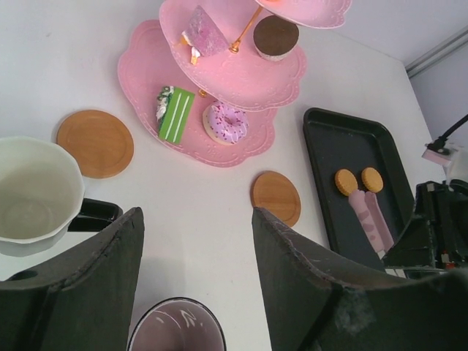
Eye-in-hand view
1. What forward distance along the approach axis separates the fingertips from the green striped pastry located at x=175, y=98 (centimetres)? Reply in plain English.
25.4 cm more.
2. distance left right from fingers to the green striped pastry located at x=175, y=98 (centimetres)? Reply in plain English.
3.1 cm left, roughly.
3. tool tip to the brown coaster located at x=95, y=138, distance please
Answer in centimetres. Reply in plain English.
I estimate 27.2 cm.
